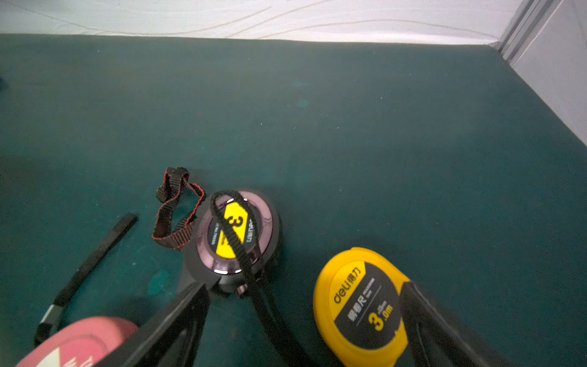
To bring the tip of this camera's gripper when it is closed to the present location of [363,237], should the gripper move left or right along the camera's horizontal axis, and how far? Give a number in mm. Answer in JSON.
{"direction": "right", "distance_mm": 52}

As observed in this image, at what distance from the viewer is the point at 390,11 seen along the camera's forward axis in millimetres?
341

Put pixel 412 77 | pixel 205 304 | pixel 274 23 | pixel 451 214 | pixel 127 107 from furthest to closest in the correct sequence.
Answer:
1. pixel 274 23
2. pixel 412 77
3. pixel 127 107
4. pixel 451 214
5. pixel 205 304

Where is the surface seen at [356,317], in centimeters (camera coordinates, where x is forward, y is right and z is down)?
(10.7, 3.0, 6.7)

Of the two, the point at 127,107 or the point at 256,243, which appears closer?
the point at 256,243

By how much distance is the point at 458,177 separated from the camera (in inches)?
7.89

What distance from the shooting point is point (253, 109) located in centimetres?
26.5

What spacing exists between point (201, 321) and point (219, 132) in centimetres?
18.8

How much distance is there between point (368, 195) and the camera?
18.8 cm

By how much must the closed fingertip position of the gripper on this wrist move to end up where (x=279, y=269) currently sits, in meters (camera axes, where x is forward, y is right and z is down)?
(0.056, -0.014, 0.011)

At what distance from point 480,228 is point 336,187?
121 mm

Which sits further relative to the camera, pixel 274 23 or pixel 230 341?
pixel 274 23

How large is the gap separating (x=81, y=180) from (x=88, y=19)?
402 mm

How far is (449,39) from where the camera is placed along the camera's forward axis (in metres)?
0.353

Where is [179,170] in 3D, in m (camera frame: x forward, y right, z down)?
(0.184, -0.107, -0.008)

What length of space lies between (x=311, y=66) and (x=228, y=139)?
0.188 m

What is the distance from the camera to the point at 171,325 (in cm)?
7.7

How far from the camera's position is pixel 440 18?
13.22 inches

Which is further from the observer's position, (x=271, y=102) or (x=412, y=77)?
(x=412, y=77)

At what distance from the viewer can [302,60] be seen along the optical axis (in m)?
0.344

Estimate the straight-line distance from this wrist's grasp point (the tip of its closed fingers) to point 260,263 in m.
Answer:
0.036

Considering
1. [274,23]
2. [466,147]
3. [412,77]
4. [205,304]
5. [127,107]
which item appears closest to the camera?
[205,304]

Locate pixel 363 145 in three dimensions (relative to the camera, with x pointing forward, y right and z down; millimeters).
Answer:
(226, 72, -35)

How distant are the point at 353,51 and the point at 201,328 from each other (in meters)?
0.406

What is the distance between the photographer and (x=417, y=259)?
15.6cm

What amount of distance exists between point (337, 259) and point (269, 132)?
0.516 feet

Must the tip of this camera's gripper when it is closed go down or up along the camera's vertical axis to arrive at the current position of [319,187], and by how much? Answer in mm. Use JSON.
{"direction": "up", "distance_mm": 43}
